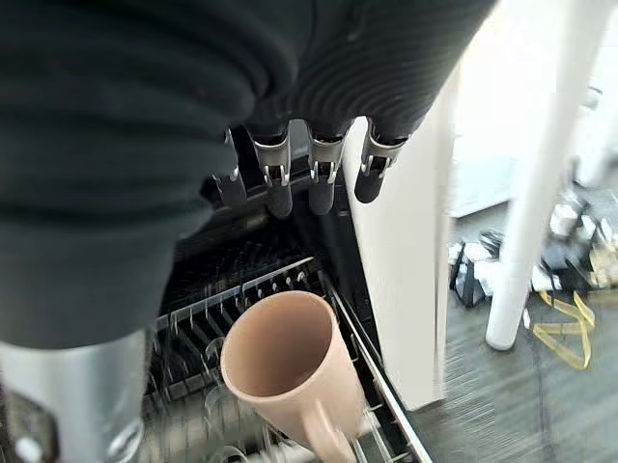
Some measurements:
| the point at (408, 68) range from camera | 2.5 in. |
| dist the point at (171, 50) to the point at (408, 68) | 1.9 in. |
| depth offset the point at (534, 406) relative to the point at (265, 142) | 18.2 in. |
